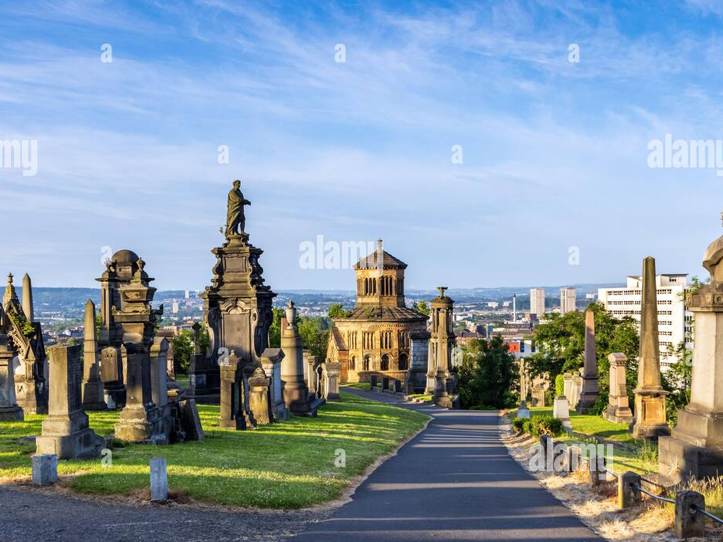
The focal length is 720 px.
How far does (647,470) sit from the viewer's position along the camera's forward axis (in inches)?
583

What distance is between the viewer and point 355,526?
10586mm

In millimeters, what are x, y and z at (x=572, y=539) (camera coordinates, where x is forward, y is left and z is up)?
(9861, -2893, -3691)

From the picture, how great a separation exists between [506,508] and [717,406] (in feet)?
12.3

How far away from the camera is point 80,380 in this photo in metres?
15.5

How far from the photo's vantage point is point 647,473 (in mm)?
13383

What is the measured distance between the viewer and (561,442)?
65.2 feet

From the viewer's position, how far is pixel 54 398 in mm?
14642

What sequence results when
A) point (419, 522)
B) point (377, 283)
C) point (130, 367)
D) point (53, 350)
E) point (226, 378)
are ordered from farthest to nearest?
point (377, 283) → point (226, 378) → point (130, 367) → point (53, 350) → point (419, 522)

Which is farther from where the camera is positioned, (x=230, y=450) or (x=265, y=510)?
(x=230, y=450)

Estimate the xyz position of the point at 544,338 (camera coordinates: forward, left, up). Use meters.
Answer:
(56.23, -14.19, -5.26)

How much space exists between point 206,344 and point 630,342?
94.2 feet

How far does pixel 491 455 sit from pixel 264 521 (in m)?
11.3

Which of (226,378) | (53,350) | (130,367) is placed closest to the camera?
(53,350)

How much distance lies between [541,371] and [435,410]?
57.6 feet

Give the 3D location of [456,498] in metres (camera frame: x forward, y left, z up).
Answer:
(13.04, -1.74, -4.16)

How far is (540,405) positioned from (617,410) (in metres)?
13.5

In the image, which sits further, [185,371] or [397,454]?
[185,371]

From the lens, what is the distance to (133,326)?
20.2 m

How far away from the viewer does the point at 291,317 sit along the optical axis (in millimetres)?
29977

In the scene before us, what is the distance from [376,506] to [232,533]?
3089mm

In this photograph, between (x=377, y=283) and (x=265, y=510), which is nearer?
(x=265, y=510)

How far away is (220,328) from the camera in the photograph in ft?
101
